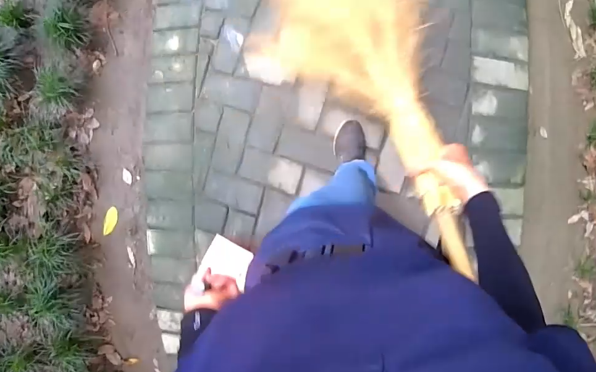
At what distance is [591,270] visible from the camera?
49.79 inches

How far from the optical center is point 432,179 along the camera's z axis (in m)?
0.578

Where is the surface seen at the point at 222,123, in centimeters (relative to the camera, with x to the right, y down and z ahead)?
(-29.8, -24.5, 146.4)

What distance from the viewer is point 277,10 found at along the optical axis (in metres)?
1.384

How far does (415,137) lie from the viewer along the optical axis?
0.644m

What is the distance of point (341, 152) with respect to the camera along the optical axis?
1334mm

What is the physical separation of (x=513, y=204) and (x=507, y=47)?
1.986 ft

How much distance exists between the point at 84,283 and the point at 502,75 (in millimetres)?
2029

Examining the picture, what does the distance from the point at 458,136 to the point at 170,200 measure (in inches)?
46.79

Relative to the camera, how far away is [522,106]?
4.050ft

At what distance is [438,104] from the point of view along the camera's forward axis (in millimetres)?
1276

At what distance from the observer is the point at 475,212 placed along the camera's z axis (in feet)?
1.690

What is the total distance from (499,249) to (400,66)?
0.455 metres

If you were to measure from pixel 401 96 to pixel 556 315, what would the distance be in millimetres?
1396

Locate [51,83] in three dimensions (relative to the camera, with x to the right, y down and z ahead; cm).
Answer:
(-111.2, -46.8, 140.0)

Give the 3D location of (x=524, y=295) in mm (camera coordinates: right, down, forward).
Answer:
(299, 144, 423)

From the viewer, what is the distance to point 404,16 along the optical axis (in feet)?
2.949
